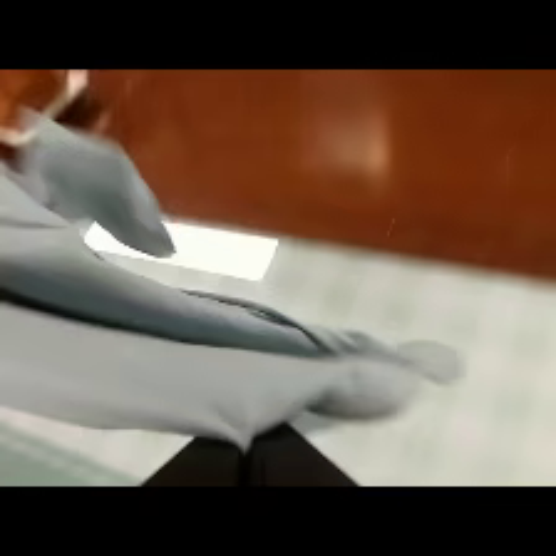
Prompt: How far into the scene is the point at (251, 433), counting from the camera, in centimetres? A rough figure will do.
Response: It's 17 cm away.

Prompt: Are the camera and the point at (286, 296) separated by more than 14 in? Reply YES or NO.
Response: YES

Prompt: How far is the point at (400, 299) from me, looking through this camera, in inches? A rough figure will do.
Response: Somewhere near 28 in.

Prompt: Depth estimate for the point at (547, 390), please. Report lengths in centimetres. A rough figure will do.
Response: 60 cm from the camera.

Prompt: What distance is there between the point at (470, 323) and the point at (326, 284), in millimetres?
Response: ~182 mm

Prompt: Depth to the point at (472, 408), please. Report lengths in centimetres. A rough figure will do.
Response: Roughly 61 cm from the viewpoint.

